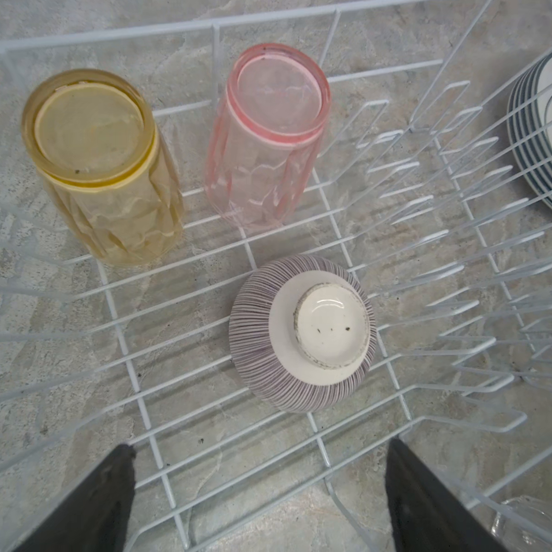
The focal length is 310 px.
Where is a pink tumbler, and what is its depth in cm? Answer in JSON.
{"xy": [267, 134], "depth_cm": 17.4}
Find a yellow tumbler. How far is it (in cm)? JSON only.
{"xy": [100, 162], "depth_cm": 15.1}
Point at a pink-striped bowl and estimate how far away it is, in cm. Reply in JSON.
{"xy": [301, 335], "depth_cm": 18.5}
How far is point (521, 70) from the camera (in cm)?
39.0
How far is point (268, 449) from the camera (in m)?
0.248
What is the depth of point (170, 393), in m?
0.242
